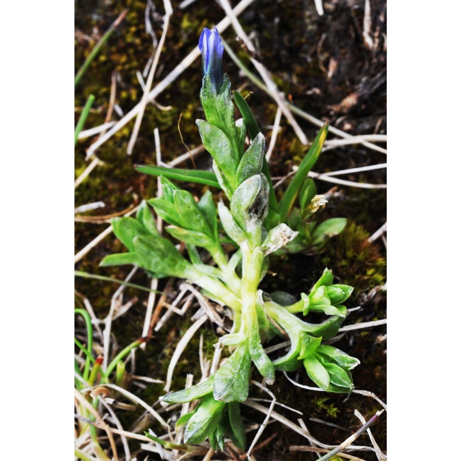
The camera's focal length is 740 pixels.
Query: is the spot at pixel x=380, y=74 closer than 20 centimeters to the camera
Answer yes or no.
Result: yes
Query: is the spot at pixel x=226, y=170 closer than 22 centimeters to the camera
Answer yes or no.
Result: yes
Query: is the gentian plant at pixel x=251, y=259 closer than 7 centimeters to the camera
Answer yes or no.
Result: no
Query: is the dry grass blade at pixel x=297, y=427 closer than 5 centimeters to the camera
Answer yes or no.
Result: no
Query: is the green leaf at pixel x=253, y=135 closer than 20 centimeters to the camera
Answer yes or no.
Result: yes
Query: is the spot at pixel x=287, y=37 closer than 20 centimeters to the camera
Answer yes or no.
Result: yes
